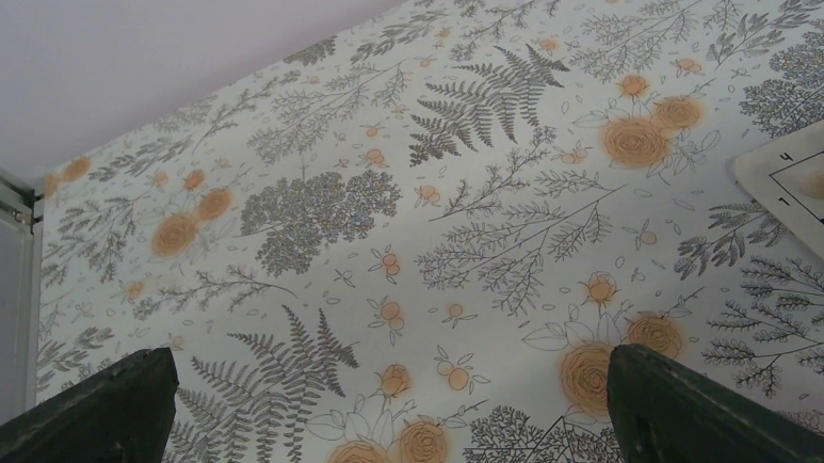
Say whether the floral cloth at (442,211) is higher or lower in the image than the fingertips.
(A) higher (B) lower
(A)
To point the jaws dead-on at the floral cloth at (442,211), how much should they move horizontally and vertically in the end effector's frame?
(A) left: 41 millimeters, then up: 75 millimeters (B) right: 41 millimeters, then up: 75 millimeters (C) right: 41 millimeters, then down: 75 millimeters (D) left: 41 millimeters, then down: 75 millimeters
(C)
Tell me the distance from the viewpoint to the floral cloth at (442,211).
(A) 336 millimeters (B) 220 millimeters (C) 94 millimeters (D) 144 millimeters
(A)
